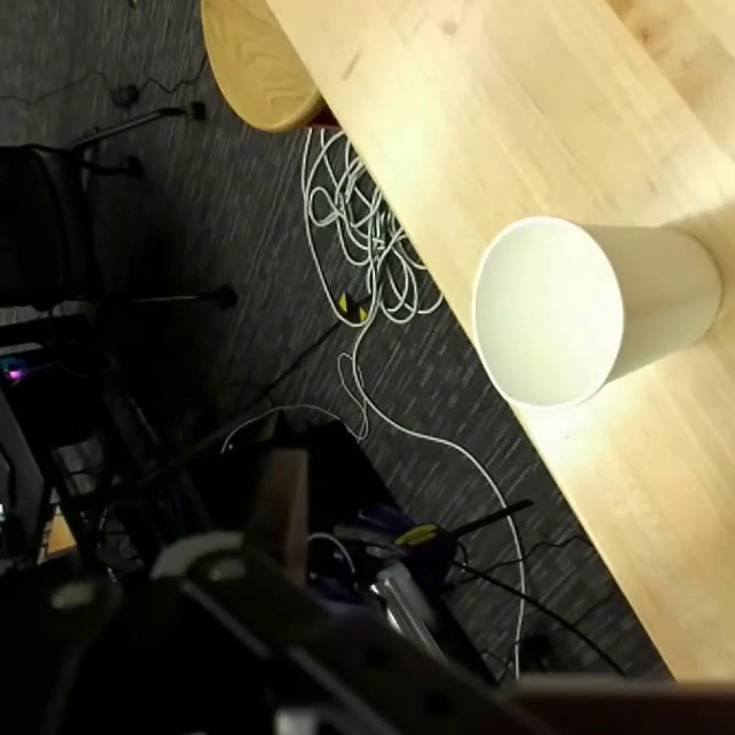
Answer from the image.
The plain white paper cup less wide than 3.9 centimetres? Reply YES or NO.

NO

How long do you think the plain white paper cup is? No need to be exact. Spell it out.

ten centimetres

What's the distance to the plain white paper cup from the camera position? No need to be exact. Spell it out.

thirty-four centimetres

